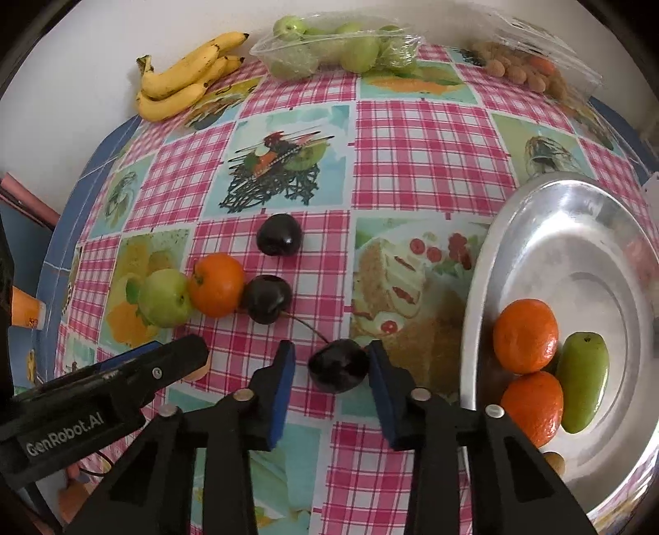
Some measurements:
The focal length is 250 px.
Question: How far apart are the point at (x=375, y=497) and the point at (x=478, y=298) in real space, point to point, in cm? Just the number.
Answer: 11.6

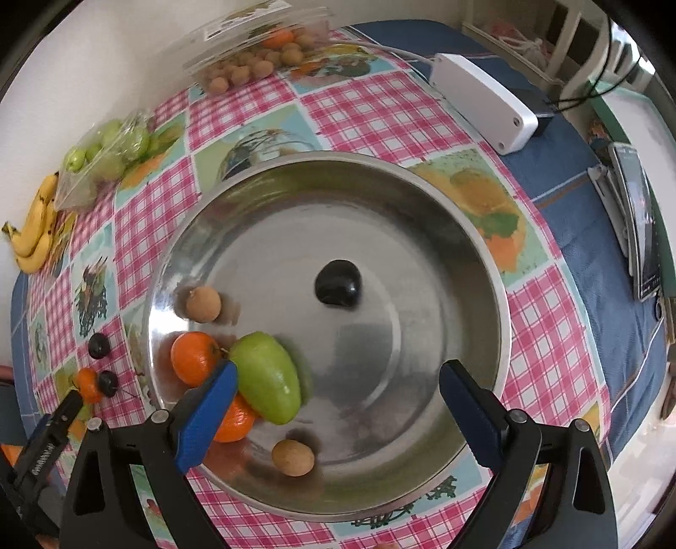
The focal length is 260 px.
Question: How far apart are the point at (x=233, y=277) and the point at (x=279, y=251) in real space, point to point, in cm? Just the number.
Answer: 3.9

